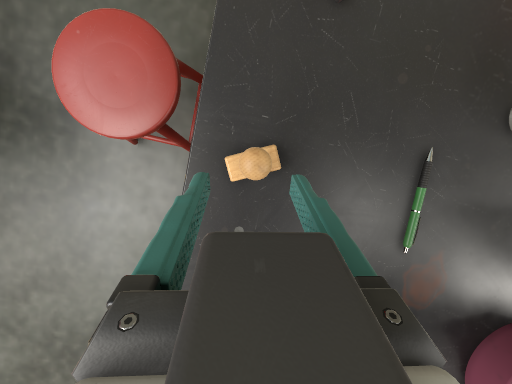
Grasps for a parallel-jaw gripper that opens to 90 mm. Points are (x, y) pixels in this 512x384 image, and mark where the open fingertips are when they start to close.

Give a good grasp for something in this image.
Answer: [[404, 199], [426, 203]]

